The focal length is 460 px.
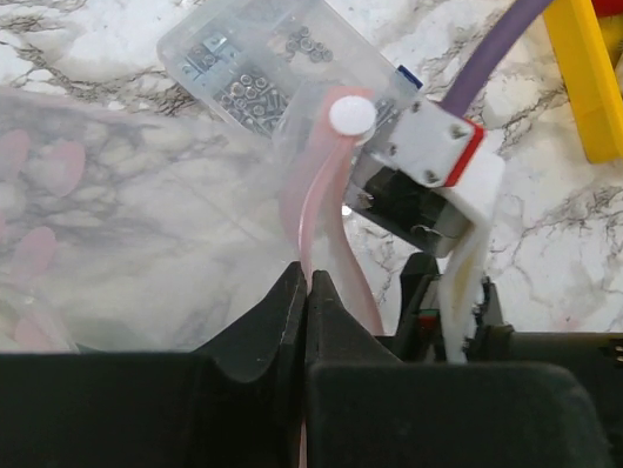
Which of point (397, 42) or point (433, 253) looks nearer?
point (433, 253)

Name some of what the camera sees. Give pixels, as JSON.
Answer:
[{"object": "zipper", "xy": [310, 204]}, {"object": "clear zip-top bag", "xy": [124, 206]}]

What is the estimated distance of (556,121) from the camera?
0.46m

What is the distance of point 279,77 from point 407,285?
275 mm

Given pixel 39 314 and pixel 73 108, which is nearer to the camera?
pixel 39 314

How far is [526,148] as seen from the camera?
44.9 cm

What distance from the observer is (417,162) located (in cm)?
12.2

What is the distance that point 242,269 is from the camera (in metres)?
0.38

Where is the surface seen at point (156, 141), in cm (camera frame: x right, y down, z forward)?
(-12.7, -7.6, 37.9)

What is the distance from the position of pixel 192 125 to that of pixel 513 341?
0.31 meters

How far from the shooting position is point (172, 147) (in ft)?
1.25

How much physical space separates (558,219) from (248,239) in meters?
0.30

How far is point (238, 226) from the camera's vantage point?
1.253ft

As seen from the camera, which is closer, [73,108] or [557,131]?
[73,108]

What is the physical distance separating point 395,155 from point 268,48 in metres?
0.32

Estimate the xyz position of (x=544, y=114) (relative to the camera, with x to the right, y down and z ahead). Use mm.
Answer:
(240, -123, 459)

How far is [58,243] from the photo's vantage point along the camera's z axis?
0.35 m

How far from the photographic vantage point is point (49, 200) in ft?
1.17
